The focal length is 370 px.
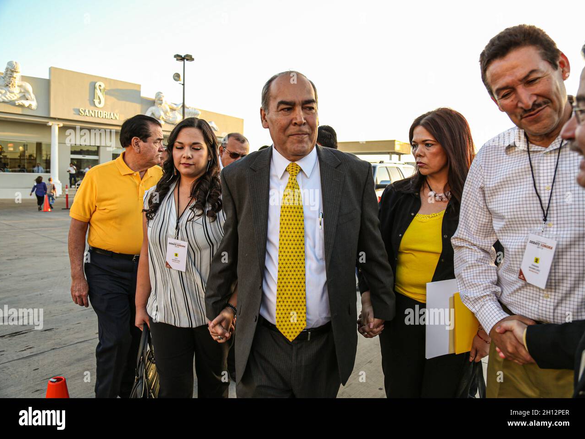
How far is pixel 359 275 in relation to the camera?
8.06ft

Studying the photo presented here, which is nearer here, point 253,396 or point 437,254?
point 253,396

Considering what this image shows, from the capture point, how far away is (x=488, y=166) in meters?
1.78

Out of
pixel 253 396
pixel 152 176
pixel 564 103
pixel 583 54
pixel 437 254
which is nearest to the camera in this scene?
pixel 583 54

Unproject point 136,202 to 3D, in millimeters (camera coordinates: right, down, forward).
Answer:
(-1294, -143, 3102)

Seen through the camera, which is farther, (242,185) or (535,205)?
(242,185)

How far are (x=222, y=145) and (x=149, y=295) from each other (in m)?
3.07

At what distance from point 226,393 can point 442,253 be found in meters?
1.75

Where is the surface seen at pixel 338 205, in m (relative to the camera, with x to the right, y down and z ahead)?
(0.24, -0.07, 1.92)

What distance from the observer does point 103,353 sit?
2770mm

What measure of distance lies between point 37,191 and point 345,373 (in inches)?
732

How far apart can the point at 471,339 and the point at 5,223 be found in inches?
591

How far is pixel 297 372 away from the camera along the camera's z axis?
6.00ft

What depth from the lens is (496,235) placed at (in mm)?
1793

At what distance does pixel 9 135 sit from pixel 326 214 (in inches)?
1105

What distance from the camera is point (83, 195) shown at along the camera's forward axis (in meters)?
2.97

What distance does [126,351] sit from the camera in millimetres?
2828

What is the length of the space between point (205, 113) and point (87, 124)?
906 centimetres

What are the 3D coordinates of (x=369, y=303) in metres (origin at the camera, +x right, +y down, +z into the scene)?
(0.44, 0.48, 2.13)

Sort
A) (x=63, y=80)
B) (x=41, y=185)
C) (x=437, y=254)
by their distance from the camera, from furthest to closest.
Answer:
1. (x=63, y=80)
2. (x=41, y=185)
3. (x=437, y=254)

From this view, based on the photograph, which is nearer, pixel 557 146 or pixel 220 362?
pixel 557 146

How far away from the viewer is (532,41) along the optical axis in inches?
60.9

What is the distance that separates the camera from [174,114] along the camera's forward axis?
28.5m
